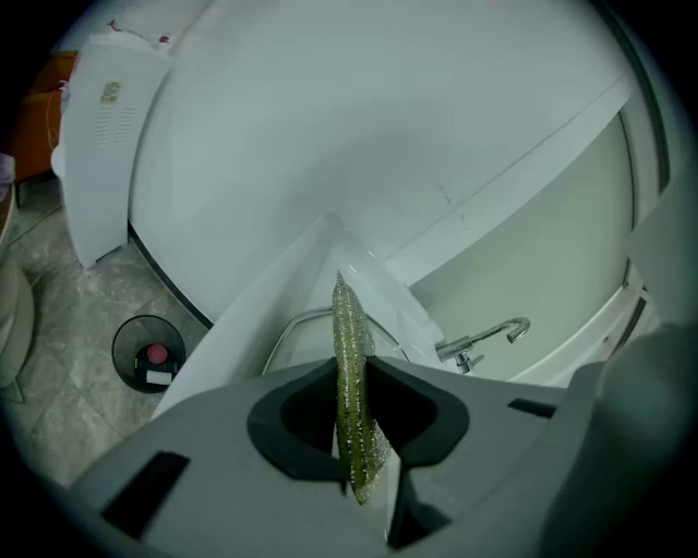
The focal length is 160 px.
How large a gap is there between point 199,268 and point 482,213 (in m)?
0.809

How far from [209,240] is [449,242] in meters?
0.625

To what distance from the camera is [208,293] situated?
1.568ft

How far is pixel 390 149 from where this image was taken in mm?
258

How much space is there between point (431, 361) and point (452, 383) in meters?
0.406

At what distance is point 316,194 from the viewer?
311 mm

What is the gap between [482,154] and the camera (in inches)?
9.11

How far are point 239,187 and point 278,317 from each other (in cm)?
35.9

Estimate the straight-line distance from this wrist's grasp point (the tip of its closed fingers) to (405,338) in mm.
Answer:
264

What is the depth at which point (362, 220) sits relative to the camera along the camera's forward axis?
1.075ft

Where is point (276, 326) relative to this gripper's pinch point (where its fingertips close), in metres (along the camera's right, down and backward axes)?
(-0.069, -0.013, -0.017)

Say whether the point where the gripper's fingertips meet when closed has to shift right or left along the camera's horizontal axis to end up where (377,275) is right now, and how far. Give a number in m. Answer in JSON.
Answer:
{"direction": "right", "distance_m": 0.051}

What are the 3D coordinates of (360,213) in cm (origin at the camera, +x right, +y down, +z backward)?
(2.0, -13.1, -32.1)

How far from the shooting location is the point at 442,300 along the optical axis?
57.3cm

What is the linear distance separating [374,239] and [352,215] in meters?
0.068

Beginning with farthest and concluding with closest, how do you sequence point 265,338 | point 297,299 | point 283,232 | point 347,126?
point 283,232 → point 347,126 → point 297,299 → point 265,338

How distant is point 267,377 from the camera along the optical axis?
69 mm

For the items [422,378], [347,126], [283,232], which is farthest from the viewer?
[283,232]

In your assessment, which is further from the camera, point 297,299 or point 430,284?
point 430,284

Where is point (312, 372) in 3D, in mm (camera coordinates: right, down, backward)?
(-20, 49, -77)

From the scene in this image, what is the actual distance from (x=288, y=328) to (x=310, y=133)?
34.4 centimetres

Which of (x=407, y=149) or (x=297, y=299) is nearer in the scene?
(x=297, y=299)

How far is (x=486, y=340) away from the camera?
668 mm

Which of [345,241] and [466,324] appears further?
[466,324]

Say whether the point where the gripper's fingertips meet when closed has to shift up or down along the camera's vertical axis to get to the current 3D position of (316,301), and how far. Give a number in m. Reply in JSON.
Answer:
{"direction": "up", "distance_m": 0.024}

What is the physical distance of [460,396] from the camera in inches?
1.97

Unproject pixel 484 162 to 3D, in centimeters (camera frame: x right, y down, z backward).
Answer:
(27.3, -23.4, -23.9)
